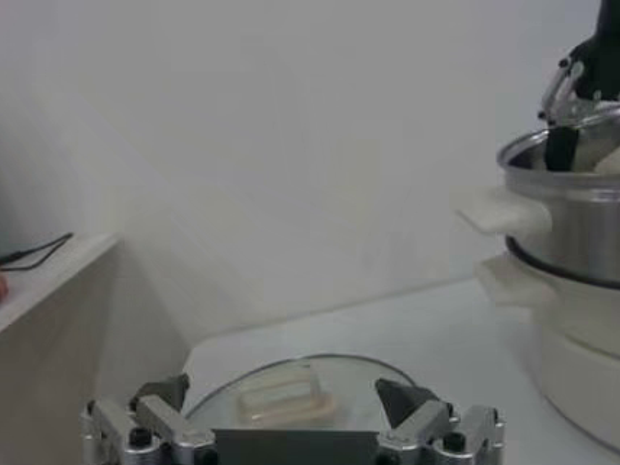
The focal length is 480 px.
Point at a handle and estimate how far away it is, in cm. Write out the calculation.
Location: (516, 288)
Opposite edges: (499, 305), (526, 269)
Size in pixels = sqrt((526 - 499)^2 + (305 - 269)^2) = 45 px
Physical size ≈ 3.6 cm
Depth = focal length * physical size / size in pixels = 480 * 3.6 / 45 = 38.4 cm
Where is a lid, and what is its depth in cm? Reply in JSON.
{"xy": [310, 393], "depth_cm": 46.6}
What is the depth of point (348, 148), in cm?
65.2
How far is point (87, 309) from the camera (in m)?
0.784
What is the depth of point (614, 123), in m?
0.422
